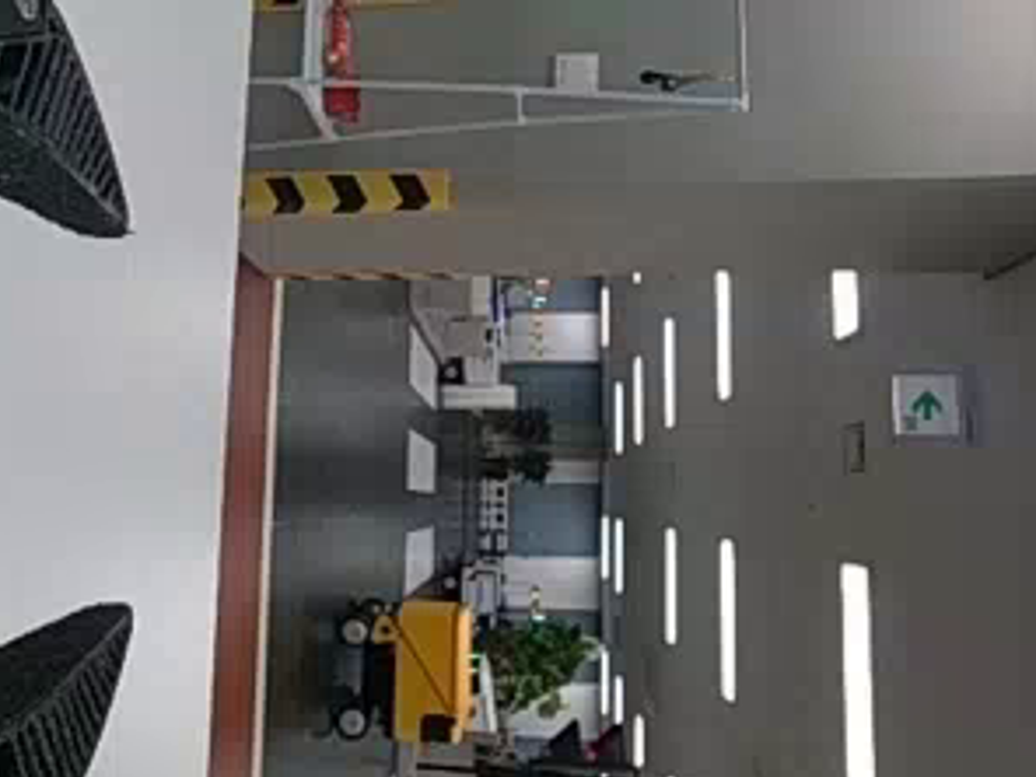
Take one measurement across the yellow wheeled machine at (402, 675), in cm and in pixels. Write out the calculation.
Actual size ≈ 73.0 cm
Edge pixels: (402, 603), (402, 740)
Apparent size = 740 − 603 = 137 px
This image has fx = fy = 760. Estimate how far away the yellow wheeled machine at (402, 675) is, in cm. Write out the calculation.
Depth = focal length × actual size / apparent size = 760 × 73.0 / 137 = 405.0 cm
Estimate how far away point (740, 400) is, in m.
6.077
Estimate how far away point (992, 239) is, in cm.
239.2
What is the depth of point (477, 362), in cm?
948.9
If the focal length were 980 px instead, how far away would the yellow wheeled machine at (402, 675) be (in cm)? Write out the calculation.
Depth = focal length × actual size / apparent size = 980 × 73.0 / 137 = 522.2 cm
